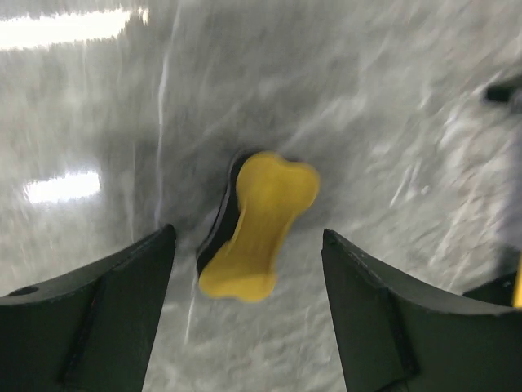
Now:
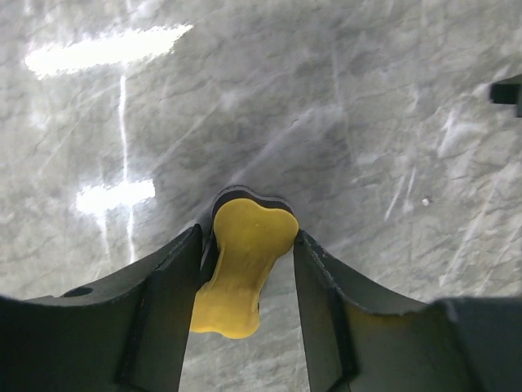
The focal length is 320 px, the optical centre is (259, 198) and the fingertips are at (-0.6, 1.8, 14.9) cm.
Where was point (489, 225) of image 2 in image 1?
[473, 211]
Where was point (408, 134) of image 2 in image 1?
[417, 128]
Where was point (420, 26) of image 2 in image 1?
[439, 28]
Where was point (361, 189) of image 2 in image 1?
[374, 177]
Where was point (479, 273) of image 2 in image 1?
[462, 253]
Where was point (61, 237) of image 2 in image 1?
[85, 222]
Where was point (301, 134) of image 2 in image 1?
[327, 124]
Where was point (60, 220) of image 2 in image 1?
[85, 204]
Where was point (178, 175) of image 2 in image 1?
[211, 160]
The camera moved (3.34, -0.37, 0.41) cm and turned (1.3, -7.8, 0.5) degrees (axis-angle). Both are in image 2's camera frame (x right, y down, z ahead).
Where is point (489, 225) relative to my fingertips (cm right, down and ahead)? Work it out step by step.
Match in image 1: (473, 211)
Lens distortion: small
Without the rotation = (473, 211) rotated by (-1.3, 7.8, -0.5) degrees = (543, 218)
Parallax in x = 543 - 489 = 54 px
Pixels from centre = 543 - 259 = 284 px
Depth = (focal length · move right - pixels from centre · move ahead) / parallax = (320 · 3.34 - 284 · 0.41) / 54 = (1068.8 - 116.44) / 54 = 952.36 / 54 = 17.6 cm
Right of the camera ≈ 12.8 cm
Down from the camera ≈ 1.6 cm
From the fingertips = (right, down, depth) - fingertips = (12.8, 1.6, 17.6) - (-0.6, 1.8, 14.9) = (13.4, -0.2, 2.7) cm
Between the fingers? no
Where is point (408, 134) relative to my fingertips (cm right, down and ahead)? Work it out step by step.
Match in image 1: (417, 128)
Lens distortion: small
Without the rotation = (417, 128) rotated by (-1.3, 7.8, -0.5) degrees = (474, 128)
Parallax in x = 474 - 408 = 66 px
Pixels from centre = 474 - 259 = 215 px
Depth = (focal length · move right - pixels from centre · move ahead) / parallax = (320 · 3.34 - 215 · 0.41) / 66 = (1068.8 - 88.15) / 66 = 980.65 / 66 = 14.9 cm
Right of the camera = (x - centre x) · depth / focal length = (408 - 259) · 14.9 / 320 = 6.9 cm
Down from the camera = (y - centre y) · depth / focal length = (134 - 198) · 14.9 / 320 = -3.0 cm
From the fingertips = (right, down, depth) - fingertips = (6.9, -3.0, 14.9) - (-0.6, 1.8, 14.9) = (7.5, -4.8, 0.0) cm
Between the fingers? no
